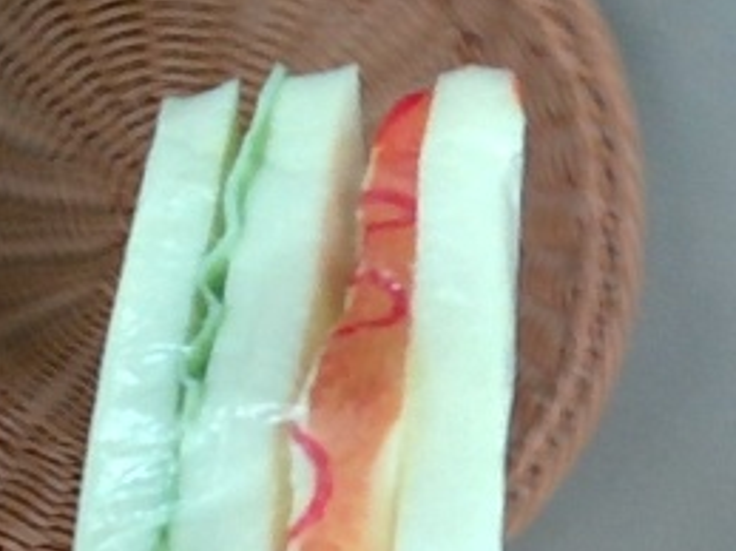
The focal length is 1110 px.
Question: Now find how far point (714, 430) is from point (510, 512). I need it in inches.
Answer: 3.9

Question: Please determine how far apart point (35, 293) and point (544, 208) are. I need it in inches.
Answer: 7.2

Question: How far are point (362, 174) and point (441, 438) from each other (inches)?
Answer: 1.8

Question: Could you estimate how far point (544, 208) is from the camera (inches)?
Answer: 13.9

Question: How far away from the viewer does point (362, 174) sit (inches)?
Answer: 6.1

